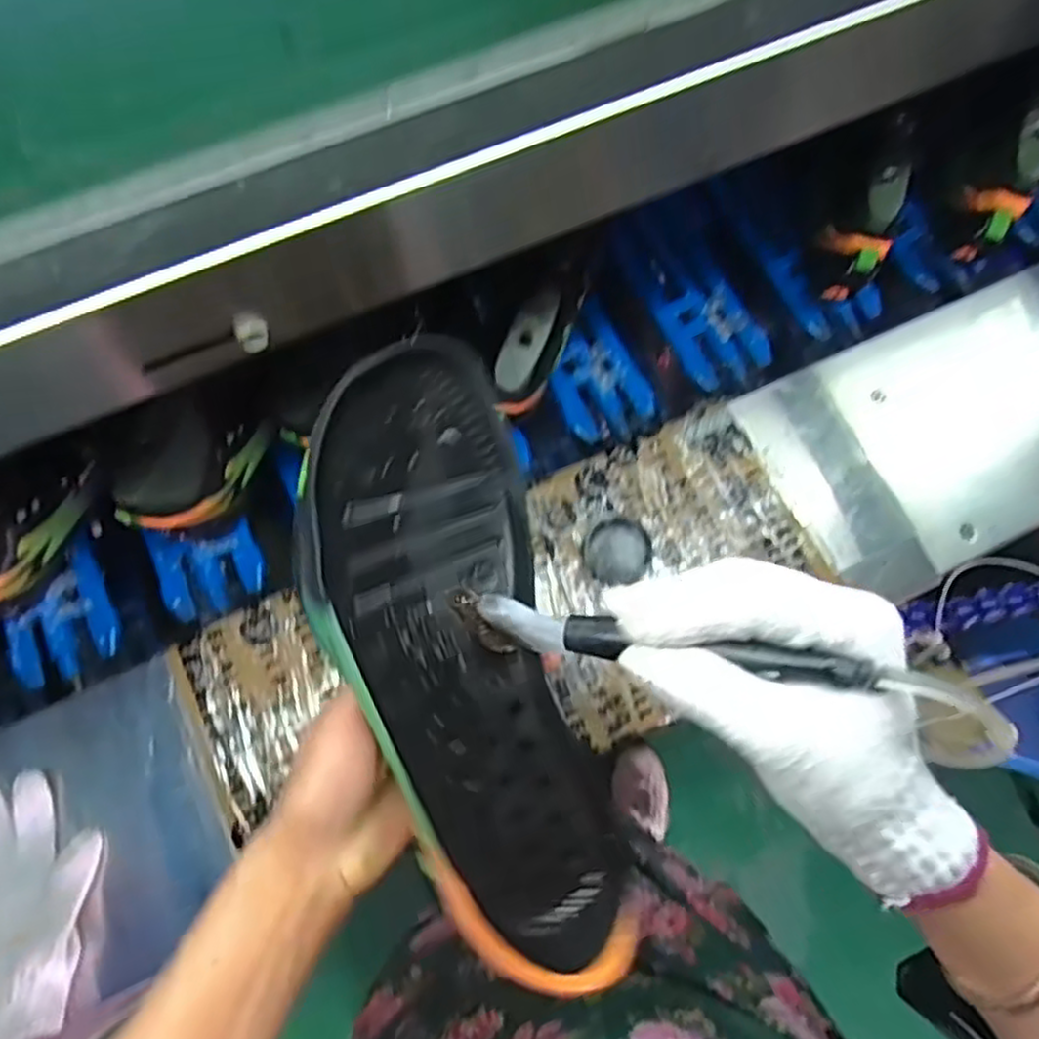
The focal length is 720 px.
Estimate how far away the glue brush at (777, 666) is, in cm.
28.2
